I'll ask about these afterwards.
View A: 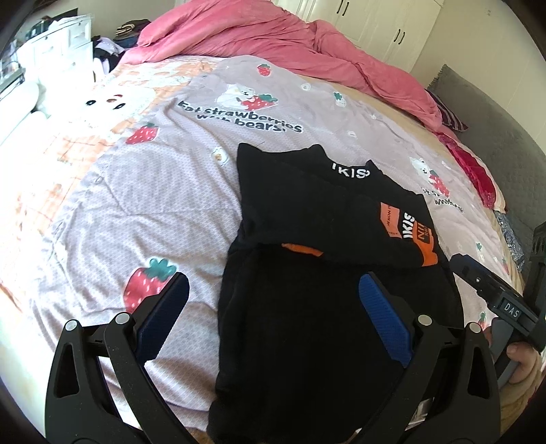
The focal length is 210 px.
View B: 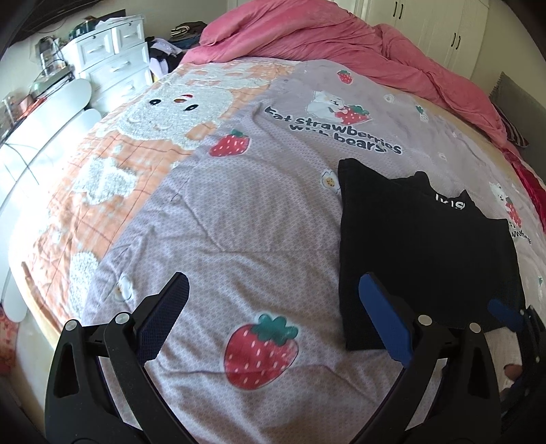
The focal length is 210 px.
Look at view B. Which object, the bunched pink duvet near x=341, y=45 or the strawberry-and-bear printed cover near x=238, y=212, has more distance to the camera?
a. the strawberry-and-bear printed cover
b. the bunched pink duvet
b
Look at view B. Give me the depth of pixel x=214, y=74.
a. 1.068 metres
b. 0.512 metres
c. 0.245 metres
b
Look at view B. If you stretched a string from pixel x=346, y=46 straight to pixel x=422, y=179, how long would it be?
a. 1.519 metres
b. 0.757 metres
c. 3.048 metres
b
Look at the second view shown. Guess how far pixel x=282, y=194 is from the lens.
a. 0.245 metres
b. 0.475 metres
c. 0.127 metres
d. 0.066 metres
a
